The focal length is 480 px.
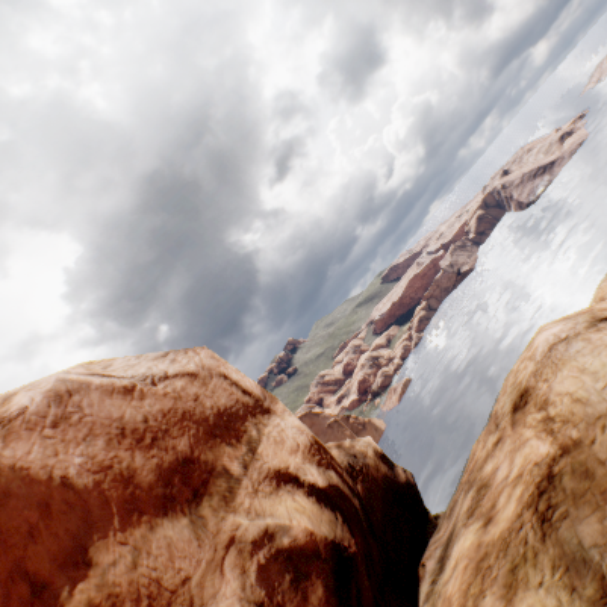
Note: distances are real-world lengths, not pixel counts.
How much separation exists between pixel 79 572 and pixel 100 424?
39.5 inches

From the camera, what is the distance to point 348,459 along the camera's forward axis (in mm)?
4848

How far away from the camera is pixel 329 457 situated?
4235mm

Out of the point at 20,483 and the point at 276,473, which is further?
the point at 276,473

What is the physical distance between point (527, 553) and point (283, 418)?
7.75 ft

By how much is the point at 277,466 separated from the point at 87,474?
4.30 feet

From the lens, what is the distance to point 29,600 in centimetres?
284

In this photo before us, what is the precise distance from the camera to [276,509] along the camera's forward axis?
351 centimetres

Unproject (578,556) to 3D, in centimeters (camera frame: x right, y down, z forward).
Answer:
(154, 138, 273)

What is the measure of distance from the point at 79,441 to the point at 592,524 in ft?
10.6

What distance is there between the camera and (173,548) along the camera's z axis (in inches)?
124

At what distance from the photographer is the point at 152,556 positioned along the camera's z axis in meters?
3.07

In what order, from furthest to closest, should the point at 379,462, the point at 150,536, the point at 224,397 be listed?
the point at 379,462, the point at 224,397, the point at 150,536

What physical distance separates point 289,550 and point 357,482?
1333mm

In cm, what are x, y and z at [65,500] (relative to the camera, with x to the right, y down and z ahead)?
(-138, 113, 320)

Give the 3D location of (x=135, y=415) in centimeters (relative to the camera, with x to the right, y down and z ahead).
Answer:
(-122, 80, 388)

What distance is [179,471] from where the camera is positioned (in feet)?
11.8

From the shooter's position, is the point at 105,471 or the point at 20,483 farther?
the point at 105,471

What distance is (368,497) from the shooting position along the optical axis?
4.37 metres

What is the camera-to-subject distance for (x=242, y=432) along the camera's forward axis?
166 inches

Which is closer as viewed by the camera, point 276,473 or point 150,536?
point 150,536

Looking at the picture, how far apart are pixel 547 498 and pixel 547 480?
12cm

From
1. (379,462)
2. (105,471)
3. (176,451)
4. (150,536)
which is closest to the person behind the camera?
(150,536)
